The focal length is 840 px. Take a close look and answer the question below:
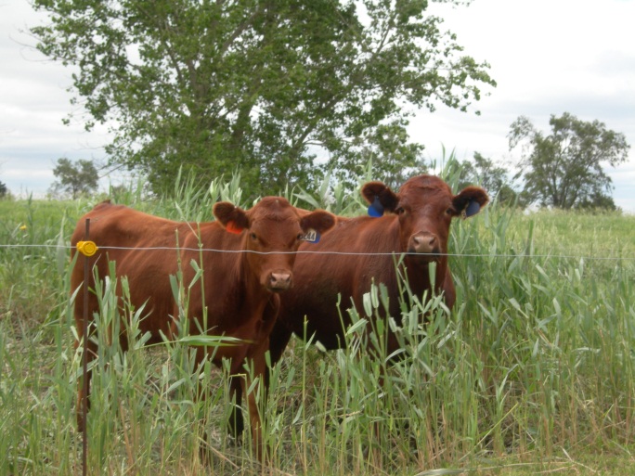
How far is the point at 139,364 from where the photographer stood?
416 centimetres

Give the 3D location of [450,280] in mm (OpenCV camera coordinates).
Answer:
(946, 303, 5977)

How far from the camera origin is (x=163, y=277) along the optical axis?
588 centimetres

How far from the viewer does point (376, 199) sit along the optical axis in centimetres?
609

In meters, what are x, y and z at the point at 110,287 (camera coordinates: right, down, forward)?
(-1.02, 0.24, 4.14)

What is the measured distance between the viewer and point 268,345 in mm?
6020

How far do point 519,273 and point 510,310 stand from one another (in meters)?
0.28

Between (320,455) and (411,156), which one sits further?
(411,156)

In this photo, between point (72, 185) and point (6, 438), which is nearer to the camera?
point (6, 438)

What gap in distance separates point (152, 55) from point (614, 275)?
1871 cm

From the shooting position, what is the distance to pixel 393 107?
25.0 metres

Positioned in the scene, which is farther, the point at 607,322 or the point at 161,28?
the point at 161,28

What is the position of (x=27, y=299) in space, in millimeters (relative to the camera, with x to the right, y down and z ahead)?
(-2601, 549, 7547)

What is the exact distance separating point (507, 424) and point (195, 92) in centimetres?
1852

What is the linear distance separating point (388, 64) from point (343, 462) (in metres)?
21.0

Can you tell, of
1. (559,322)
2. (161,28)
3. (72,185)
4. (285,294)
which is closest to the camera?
(559,322)

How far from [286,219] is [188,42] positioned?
687 inches

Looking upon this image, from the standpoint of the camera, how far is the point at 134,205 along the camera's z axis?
8.24 meters

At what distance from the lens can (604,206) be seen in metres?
48.8

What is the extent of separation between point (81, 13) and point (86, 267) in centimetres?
2168

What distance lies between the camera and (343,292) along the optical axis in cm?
614

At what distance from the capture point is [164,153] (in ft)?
72.2

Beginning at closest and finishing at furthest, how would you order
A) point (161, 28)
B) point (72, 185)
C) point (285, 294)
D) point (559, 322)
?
point (559, 322) → point (285, 294) → point (161, 28) → point (72, 185)
